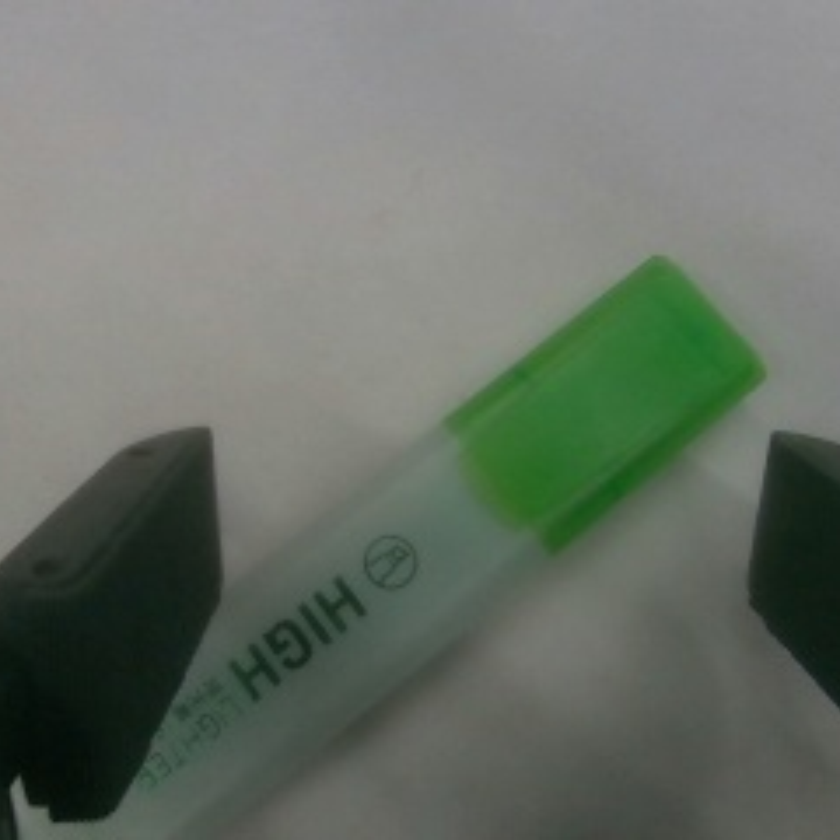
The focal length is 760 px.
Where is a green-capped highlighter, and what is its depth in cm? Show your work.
Pixel: (330, 621)
Edge pixels: (357, 499), (463, 629)
Size in pixels = sqrt((463 - 357)^2 + (629 - 499)^2) = 168 px
Real size ≈ 2.2 cm
Distance from the camera = focal length * real size / size in pixels = 760 * 2.2 / 168 = 10.0 cm
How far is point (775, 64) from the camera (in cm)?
12.4
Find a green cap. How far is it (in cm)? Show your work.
Pixel: (631, 379)
Edge pixels: (484, 500), (713, 309)
Size in pixels = sqrt((713 - 484)^2 + (500 - 309)^2) = 298 px
Real size ≈ 4.1 cm
Distance from the camera = focal length * real size / size in pixels = 760 * 4.1 / 298 = 10.5 cm
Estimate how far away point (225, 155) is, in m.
0.127
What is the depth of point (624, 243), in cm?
12.0
